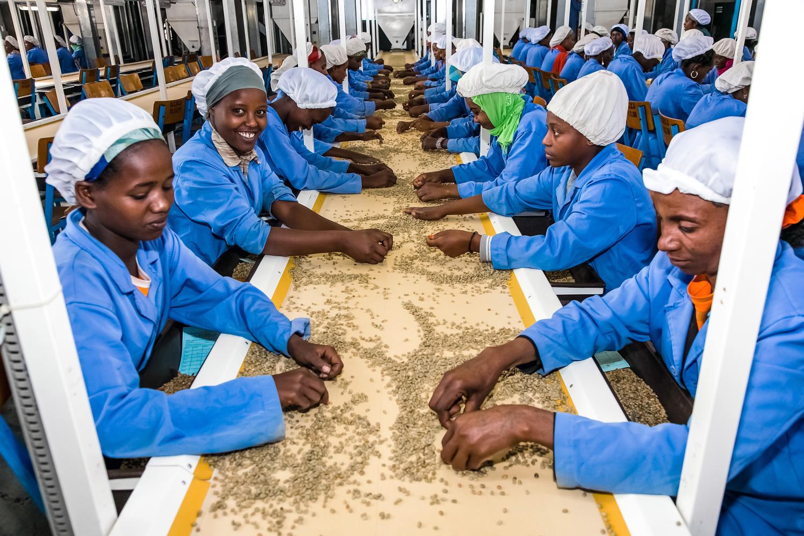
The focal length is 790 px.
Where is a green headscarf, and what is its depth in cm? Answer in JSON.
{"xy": [501, 114], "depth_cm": 256.0}
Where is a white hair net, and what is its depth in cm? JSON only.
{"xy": [90, 139], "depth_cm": 122.9}
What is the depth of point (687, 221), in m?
1.21
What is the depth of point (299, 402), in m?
1.29
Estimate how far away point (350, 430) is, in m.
1.29
